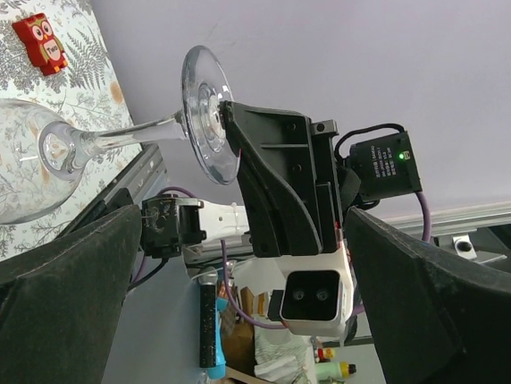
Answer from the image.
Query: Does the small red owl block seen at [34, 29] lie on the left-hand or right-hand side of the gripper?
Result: left
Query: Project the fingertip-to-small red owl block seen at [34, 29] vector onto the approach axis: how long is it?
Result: approx. 13 inches
